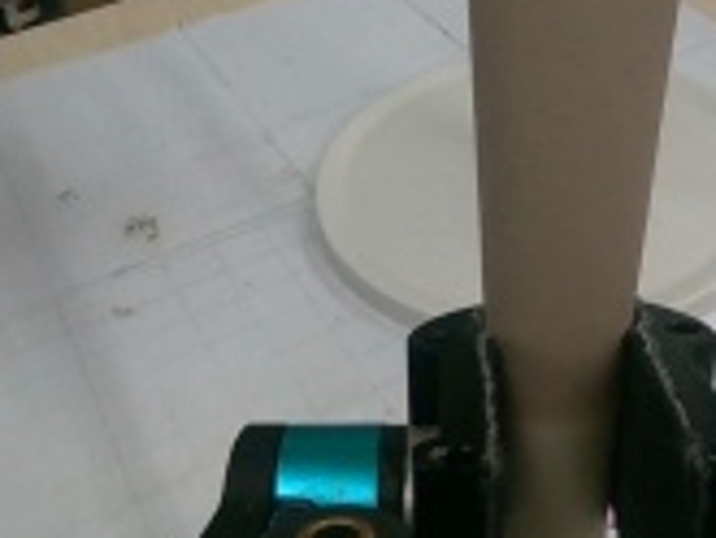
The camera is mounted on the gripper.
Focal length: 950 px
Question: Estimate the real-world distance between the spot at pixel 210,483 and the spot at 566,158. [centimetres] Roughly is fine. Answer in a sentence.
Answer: Taking depth into account, the spot at pixel 210,483 and the spot at 566,158 are 28 centimetres apart.

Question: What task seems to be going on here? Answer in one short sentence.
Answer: A gripper seems to be holding or moving a long beige object over a paper-covered surface.

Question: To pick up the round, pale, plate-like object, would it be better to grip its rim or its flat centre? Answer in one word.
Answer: Rim

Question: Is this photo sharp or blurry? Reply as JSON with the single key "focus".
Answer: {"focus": "blurry"}

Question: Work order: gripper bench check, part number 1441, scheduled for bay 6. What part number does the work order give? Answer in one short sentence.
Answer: The work order gives part number 1441.

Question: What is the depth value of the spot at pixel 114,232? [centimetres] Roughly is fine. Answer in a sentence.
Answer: The distance from the camera to the spot at pixel 114,232 is 46 centimetres.

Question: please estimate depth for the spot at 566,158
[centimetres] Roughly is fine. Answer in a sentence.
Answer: Looking through the camera, the spot at 566,158 is about 8 centimetres away.

